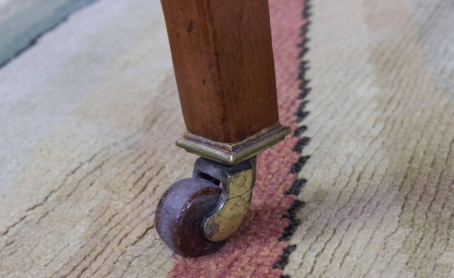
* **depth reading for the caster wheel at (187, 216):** 0.273 m
